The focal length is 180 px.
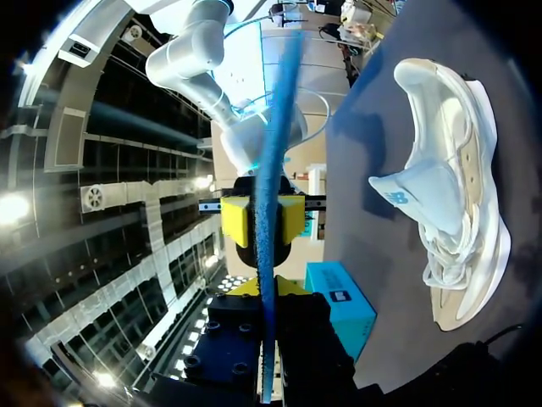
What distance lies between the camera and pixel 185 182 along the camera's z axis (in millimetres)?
5959

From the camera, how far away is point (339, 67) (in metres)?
1.763

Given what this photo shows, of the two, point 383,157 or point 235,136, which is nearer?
point 235,136

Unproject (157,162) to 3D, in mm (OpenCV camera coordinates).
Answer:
(-3474, -1410, 4668)

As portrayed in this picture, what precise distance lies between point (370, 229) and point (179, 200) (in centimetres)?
637.2

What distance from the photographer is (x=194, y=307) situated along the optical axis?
5766mm

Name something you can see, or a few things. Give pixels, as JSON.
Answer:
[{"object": "shoe", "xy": [448, 220]}]

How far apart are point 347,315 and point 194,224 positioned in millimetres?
6733

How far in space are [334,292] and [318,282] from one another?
0.243ft

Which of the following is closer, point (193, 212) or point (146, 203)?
point (146, 203)

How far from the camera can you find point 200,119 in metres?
5.894

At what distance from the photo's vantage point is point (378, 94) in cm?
30.7

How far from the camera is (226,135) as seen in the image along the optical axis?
0.325m

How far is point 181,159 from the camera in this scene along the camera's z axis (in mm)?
5783

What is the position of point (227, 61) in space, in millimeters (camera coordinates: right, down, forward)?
(-430, -1487, 1334)

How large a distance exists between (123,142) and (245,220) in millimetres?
5182

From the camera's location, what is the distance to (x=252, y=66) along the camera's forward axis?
54.30 inches

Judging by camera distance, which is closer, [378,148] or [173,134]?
[378,148]
